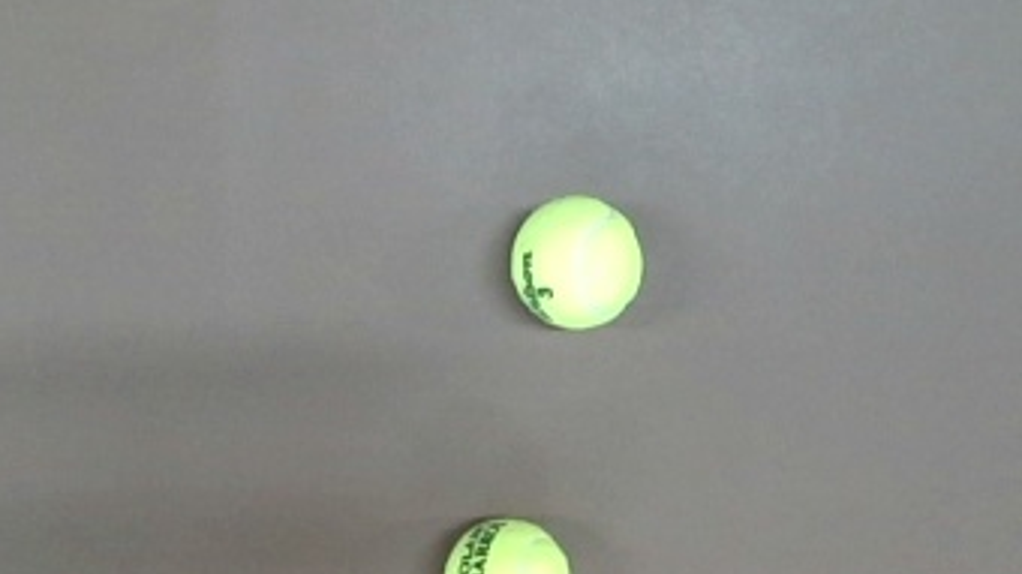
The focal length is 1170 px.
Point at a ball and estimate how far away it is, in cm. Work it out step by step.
Location: (578, 253)
Edge pixels: (529, 215), (623, 309)
Span in the image = √((623 − 529)² + (309 − 215)²) = 133 px
Actual span ≈ 6.7 cm
Distance = focal length × actual span / span in the image = 1170 × 6.7 / 133 = 58.9 cm
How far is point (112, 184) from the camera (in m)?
0.621
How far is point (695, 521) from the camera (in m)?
0.659
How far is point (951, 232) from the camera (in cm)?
63.3
